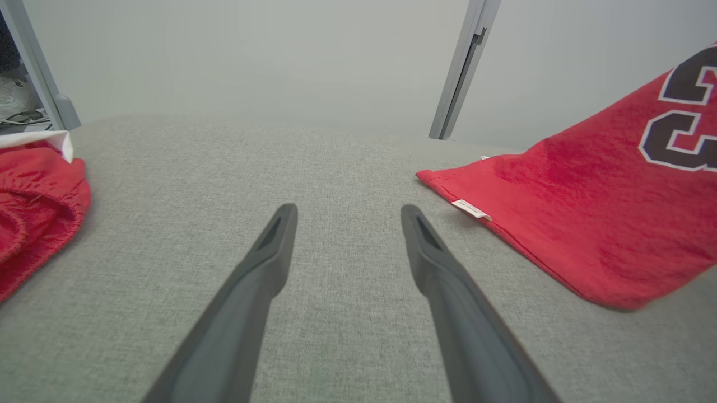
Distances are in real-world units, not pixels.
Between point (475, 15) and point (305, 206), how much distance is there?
0.588 meters

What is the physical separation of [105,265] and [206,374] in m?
0.183

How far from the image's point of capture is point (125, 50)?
614mm

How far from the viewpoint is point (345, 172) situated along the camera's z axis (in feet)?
0.960

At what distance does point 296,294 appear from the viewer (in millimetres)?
174

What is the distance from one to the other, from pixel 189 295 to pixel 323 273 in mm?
84

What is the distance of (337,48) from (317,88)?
3.97 inches

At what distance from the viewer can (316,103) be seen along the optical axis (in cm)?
67.8

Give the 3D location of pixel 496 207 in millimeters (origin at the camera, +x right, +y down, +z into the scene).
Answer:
(130, 13, 255)

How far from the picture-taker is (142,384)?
12.9 centimetres

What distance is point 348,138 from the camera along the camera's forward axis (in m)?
0.365

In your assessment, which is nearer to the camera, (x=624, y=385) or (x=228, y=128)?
(x=624, y=385)

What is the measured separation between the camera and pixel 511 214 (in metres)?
0.251

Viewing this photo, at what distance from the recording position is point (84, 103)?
2.285 feet

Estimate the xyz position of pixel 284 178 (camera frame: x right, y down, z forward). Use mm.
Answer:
(-73, -15, 272)

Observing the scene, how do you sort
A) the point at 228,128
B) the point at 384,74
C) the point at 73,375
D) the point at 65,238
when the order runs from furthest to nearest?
the point at 384,74, the point at 228,128, the point at 65,238, the point at 73,375

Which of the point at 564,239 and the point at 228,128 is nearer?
the point at 564,239
